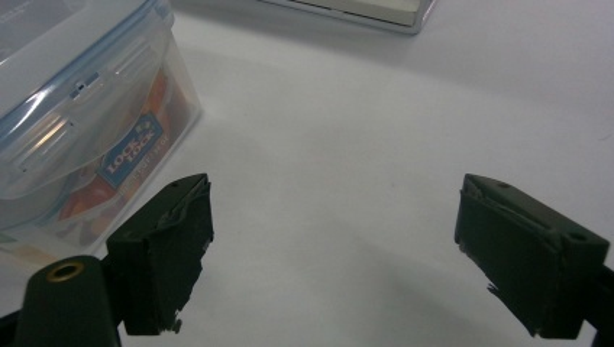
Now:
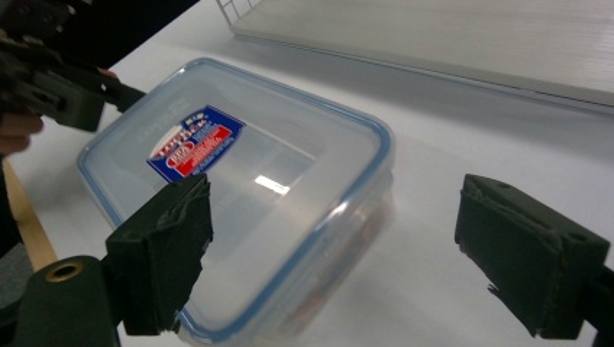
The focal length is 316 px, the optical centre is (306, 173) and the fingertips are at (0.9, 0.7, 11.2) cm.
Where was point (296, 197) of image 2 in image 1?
[35, 52]
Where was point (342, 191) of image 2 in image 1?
[102, 35]
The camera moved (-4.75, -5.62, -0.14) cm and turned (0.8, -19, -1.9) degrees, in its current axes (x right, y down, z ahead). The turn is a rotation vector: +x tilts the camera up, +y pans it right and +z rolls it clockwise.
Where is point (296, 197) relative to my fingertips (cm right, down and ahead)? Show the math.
In image 1: (35, 52)
Lens distortion: small
With the camera's turn undone = (35, 52) rotated by (-0.8, 19, 1.9) degrees = (185, 73)
Shift in y = 73 - 197 = -124 px
Pixels from centre = 73 - 173 = -100 px
Depth = (focal length * move down - pixels from centre * move ahead) / shift = (316 * (-5.62) - (-100) * (-0.14)) / (-124) = (-1775.92 - 14) / (-124) = -1789.92 / (-124) = 14.4 cm
Right of the camera = (x - centre x) * depth / focal length = (296 - 306) * 14.4 / 316 = -0.5 cm
Down from the camera = (y - centre y) * depth / focal length = (197 - 173) * 14.4 / 316 = 1.1 cm
Offset = (right, down, depth) - fingertips = (-0.5, 1.1, 14.4) - (0.9, 0.7, 11.2) = (-1.4, 0.4, 3.2) cm
If I closed now, would that point be between the fingertips? no
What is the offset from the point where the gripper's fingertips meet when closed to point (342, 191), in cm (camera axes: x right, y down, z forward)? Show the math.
In image 1: (102, 35)
Lens distortion: small
With the camera's turn undone = (102, 35) rotated by (-0.8, 19, 1.9) degrees = (233, 54)
Shift in y = 54 - 191 = -137 px
Pixels from centre = 54 - 173 = -119 px
Depth = (focal length * move down - pixels from centre * move ahead) / shift = (316 * (-5.62) - (-119) * (-0.14)) / (-137) = (-1775.92 - 16.66) / (-137) = -1792.58 / (-137) = 13.1 cm
Right of the camera = (x - centre x) * depth / focal length = (342 - 306) * 13.1 / 316 = 1.5 cm
Down from the camera = (y - centre y) * depth / focal length = (191 - 173) * 13.1 / 316 = 0.7 cm
Offset = (right, down, depth) - fingertips = (1.5, 0.7, 13.1) - (0.9, 0.7, 11.2) = (0.6, 0.0, 1.9) cm
If I closed now, would that point be between the fingertips? no
